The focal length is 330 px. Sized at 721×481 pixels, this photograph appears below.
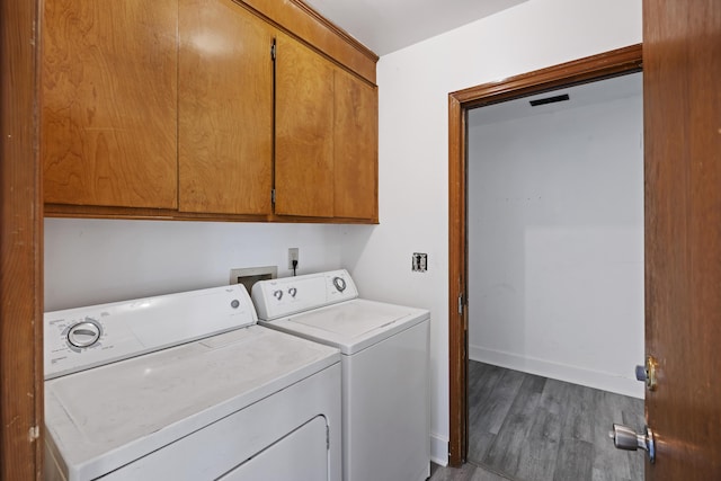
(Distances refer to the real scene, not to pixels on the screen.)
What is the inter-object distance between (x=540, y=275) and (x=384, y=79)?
2.19 metres

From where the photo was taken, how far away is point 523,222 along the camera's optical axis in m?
3.10

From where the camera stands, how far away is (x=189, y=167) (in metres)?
1.22

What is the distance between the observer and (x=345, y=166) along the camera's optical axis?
194 centimetres

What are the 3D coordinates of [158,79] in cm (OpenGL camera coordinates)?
(-68, 54, -113)

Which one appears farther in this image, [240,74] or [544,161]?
[544,161]

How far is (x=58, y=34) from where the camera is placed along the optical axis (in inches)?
36.1

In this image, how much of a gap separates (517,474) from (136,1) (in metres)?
2.71

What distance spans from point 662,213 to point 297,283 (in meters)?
1.54

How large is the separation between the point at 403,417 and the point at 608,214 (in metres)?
2.40

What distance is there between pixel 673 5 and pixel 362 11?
151cm

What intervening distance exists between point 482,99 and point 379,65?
0.75m

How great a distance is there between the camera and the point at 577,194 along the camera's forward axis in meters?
2.85

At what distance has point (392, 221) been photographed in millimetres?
2125

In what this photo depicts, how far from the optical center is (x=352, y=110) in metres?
1.97

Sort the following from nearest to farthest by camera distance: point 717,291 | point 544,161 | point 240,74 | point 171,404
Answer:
point 717,291 → point 171,404 → point 240,74 → point 544,161

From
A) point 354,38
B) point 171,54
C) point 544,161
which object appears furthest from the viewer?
point 544,161

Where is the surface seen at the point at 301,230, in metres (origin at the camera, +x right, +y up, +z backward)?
(-0.38, 0.06, -2.13)

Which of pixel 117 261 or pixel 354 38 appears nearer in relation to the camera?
pixel 117 261

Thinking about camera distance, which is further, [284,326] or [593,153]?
[593,153]

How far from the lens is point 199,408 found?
0.83 metres

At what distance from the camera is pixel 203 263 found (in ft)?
5.31

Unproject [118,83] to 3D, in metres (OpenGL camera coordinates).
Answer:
(-0.75, 0.49, -1.04)
